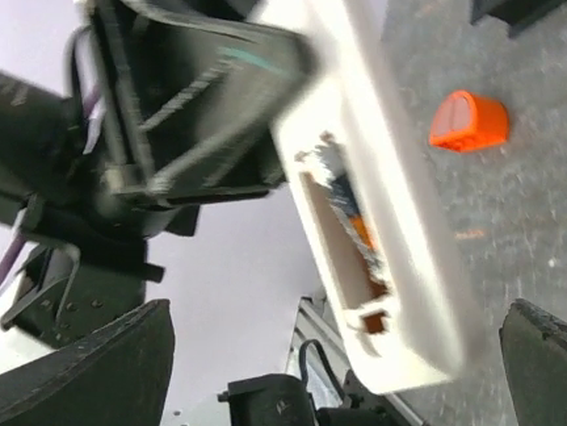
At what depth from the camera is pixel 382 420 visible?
0.493m

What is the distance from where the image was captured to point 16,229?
304mm

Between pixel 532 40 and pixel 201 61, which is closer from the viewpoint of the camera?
pixel 201 61

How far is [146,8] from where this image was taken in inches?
8.33

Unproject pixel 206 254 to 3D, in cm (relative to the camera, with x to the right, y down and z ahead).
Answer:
(-9.8, 5.5, 75.4)

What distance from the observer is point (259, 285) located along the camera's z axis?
78.1 centimetres

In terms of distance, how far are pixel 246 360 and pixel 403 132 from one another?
683mm

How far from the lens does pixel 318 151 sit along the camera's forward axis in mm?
165

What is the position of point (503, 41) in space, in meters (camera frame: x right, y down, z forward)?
(0.176, -0.137, 0.446)

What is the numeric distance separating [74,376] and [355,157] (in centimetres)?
9.2

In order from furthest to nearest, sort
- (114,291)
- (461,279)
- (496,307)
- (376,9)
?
(376,9) > (496,307) > (114,291) > (461,279)

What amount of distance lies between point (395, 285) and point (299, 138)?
57 millimetres

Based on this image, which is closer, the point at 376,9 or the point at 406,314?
the point at 406,314

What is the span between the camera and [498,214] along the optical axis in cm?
41.4

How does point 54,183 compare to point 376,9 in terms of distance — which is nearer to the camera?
point 54,183

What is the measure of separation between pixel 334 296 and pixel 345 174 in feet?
0.126

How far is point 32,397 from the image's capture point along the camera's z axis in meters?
0.088

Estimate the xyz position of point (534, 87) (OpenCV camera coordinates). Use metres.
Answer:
(0.182, -0.091, 0.398)

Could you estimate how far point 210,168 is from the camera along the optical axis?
0.204 m

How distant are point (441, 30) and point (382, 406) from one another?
36.3 centimetres

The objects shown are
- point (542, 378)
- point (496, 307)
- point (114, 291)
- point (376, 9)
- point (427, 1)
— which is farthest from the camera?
point (376, 9)

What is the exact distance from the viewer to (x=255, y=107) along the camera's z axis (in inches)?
6.96

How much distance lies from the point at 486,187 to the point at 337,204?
1.009ft
